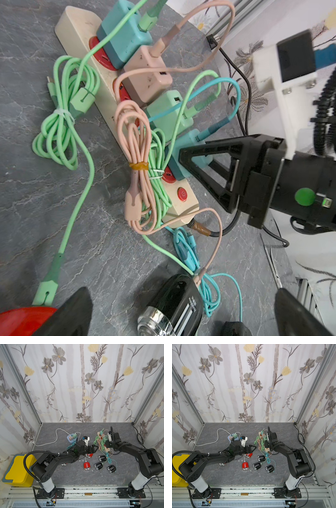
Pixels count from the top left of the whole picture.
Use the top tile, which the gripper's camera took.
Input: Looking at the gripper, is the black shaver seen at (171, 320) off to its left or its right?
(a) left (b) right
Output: a
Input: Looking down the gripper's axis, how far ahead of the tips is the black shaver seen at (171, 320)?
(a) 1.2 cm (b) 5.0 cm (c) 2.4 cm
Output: b
